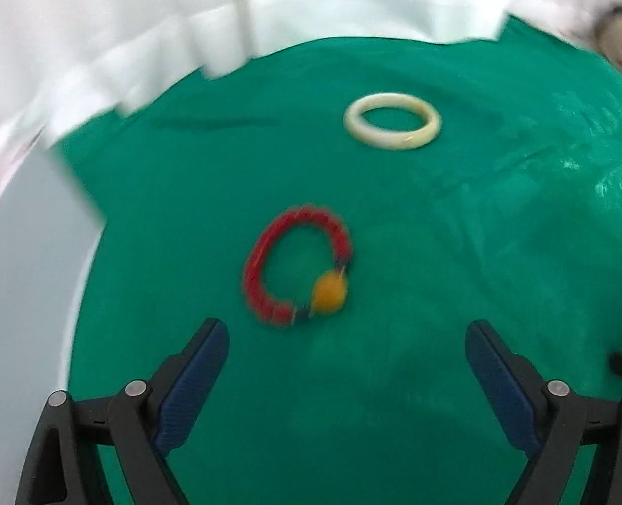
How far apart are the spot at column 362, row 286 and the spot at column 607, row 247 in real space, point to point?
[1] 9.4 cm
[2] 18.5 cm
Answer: 2
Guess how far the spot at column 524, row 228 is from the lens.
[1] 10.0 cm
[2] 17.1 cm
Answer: 2
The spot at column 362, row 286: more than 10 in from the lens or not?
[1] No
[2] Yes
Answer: 1
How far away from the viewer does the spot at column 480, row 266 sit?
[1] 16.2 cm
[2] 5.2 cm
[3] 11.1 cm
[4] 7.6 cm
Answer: 1
